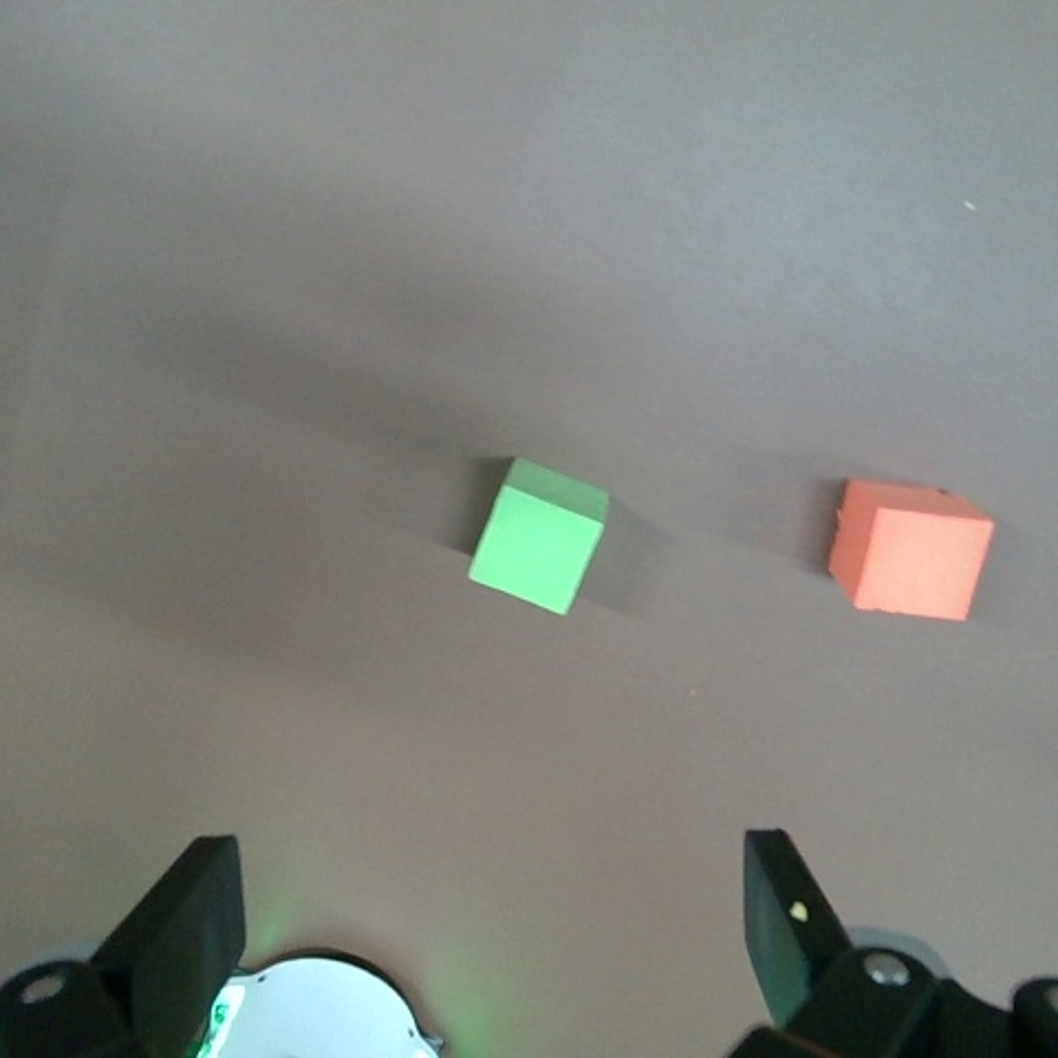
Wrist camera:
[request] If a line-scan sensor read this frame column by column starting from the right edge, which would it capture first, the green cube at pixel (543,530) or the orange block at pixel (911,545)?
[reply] The orange block.
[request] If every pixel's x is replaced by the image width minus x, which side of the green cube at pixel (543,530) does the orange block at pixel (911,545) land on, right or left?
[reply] Left.
